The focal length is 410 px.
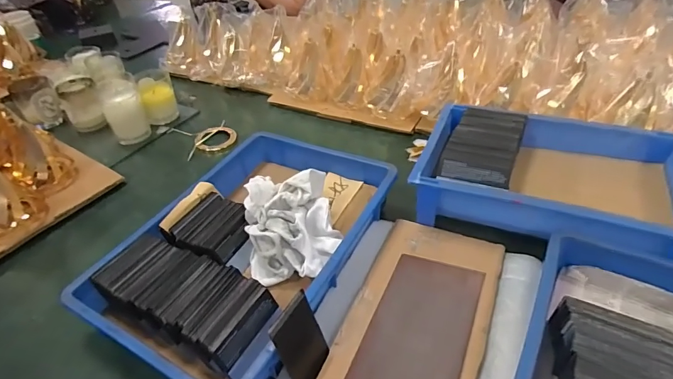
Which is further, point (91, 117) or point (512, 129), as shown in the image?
point (91, 117)

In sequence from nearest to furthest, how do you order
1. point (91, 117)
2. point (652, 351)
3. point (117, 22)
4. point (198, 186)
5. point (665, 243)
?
point (652, 351)
point (665, 243)
point (198, 186)
point (91, 117)
point (117, 22)

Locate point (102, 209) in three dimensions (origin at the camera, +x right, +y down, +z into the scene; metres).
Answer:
(-0.360, 0.031, 0.594)

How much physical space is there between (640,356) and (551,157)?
31.3 centimetres

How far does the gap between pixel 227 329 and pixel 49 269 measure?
0.298 meters

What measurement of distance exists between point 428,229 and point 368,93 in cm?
33.2

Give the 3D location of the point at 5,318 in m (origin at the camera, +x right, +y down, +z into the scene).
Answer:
(-0.394, 0.154, 0.452)

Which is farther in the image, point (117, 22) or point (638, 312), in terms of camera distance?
point (117, 22)

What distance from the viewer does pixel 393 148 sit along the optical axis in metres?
0.712

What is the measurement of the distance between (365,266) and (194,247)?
210 mm

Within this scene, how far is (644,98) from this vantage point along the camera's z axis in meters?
0.589

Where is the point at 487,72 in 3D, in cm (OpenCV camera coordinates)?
(26.0, -20.4, 72.8)

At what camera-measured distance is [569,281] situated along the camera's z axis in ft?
1.564

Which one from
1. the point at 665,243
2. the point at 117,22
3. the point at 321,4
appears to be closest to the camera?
the point at 665,243

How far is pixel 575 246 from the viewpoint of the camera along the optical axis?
0.474 meters

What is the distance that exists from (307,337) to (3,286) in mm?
407

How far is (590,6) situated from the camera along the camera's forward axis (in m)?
0.760

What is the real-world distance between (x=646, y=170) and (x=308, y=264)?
1.525 ft

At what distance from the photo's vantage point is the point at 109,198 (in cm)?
61.0

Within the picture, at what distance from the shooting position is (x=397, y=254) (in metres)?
0.511

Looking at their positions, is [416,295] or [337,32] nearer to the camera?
[416,295]

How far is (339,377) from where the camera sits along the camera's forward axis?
39.3 centimetres

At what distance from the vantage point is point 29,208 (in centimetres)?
55.0
